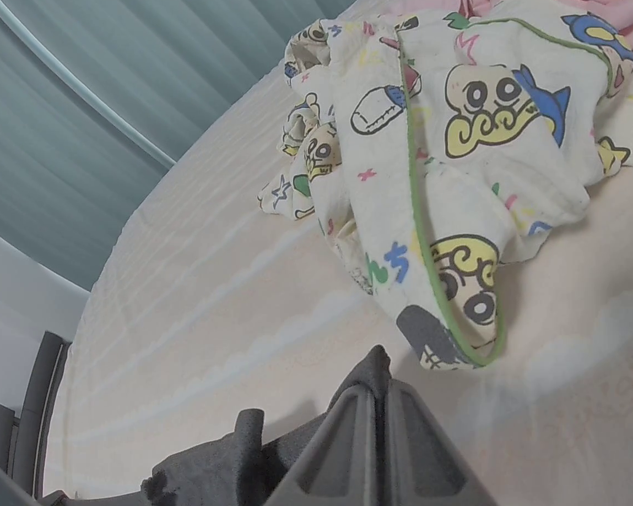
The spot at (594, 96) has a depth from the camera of 0.063 meters.
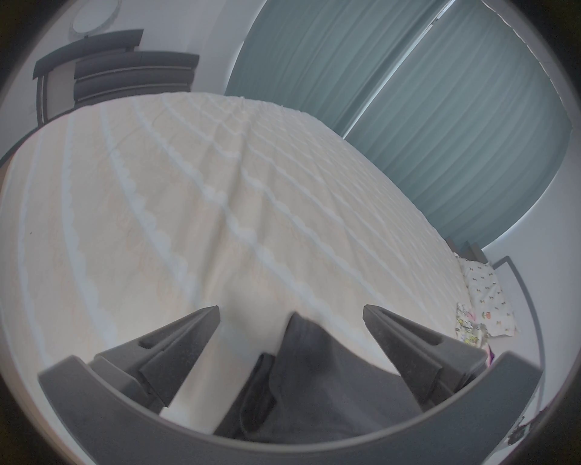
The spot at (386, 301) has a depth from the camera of 0.211 meters.
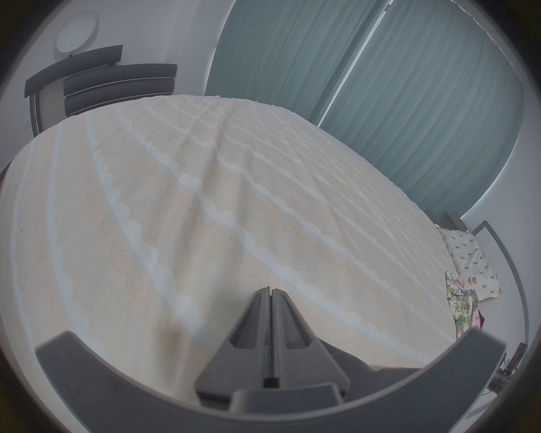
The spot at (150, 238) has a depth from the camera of 0.099 meters.
